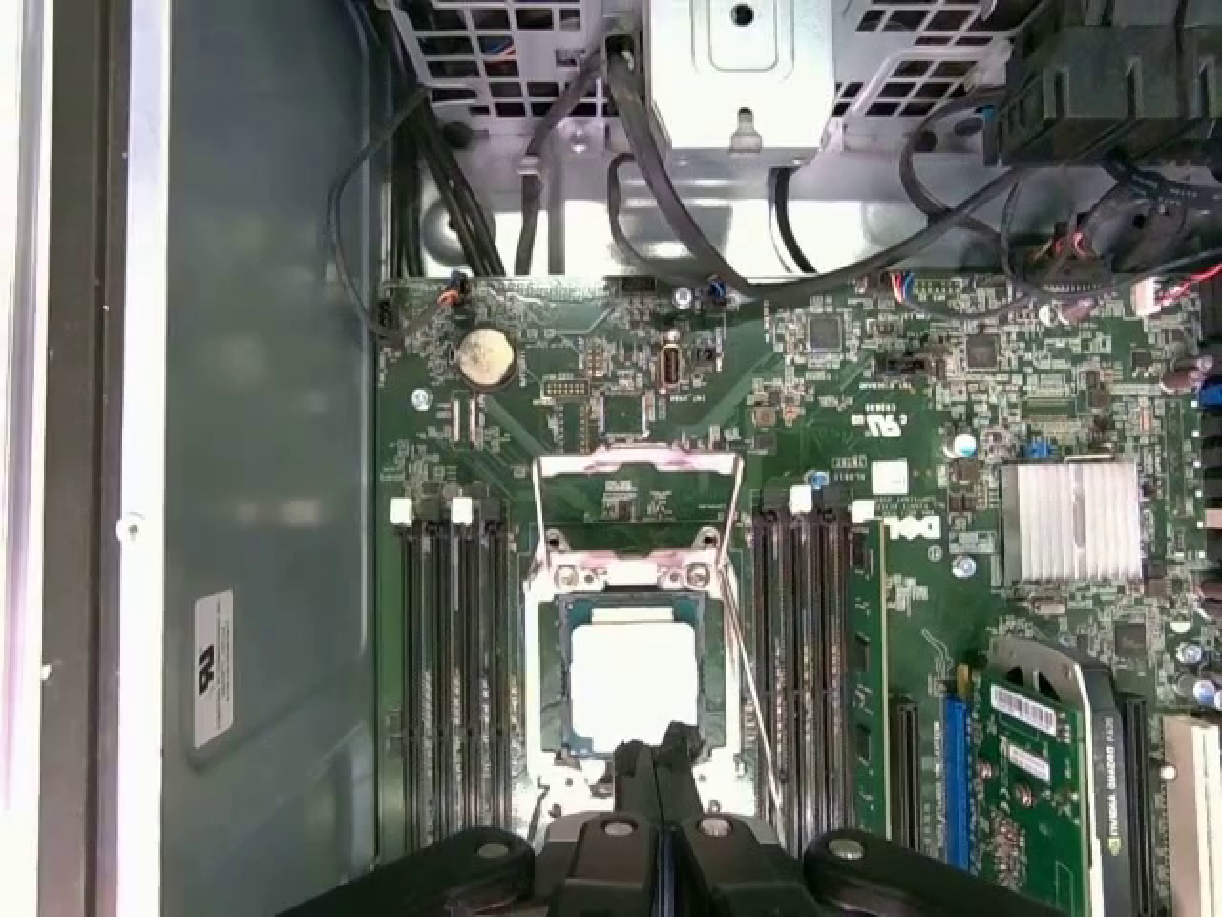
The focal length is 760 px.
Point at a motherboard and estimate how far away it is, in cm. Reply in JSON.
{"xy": [875, 543], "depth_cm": 24.6}
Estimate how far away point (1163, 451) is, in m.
0.278
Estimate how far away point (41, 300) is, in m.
0.121
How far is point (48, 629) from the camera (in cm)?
11.8
